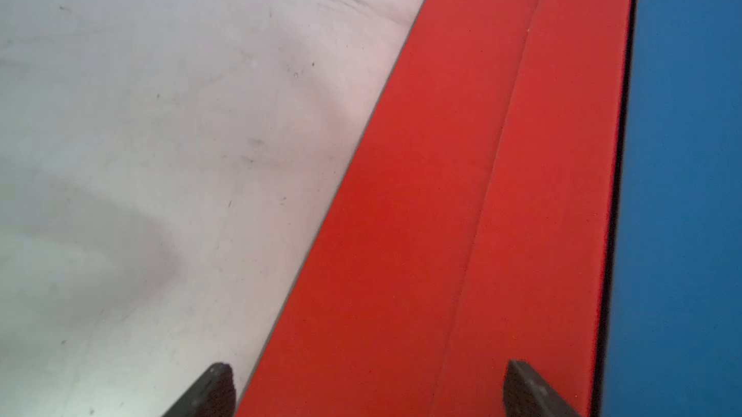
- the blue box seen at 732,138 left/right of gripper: Right.
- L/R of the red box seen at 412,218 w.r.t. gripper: Right.
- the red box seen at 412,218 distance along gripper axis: 6.6 centimetres.
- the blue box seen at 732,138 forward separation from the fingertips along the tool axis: 4.0 centimetres.
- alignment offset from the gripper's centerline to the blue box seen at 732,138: 11.9 centimetres to the right; 5.0 centimetres up.
